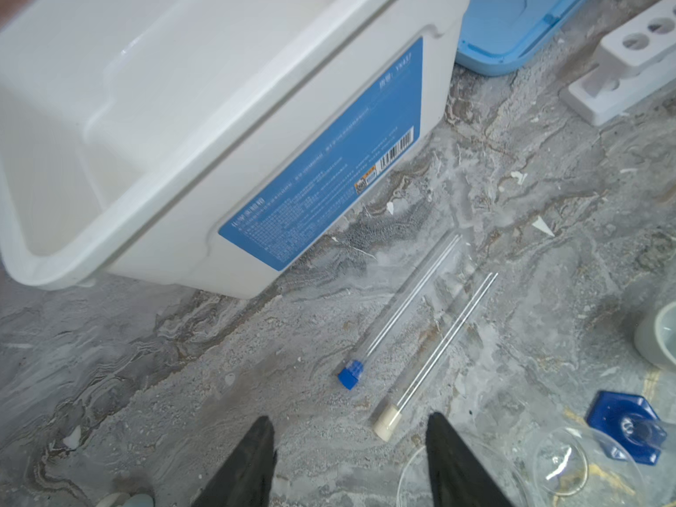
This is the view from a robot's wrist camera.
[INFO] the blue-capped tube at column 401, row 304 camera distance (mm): 258
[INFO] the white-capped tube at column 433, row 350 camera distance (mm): 239
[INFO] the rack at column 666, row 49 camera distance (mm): 219
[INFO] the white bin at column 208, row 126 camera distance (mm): 137
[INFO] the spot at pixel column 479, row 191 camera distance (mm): 272
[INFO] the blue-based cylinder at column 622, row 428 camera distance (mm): 186
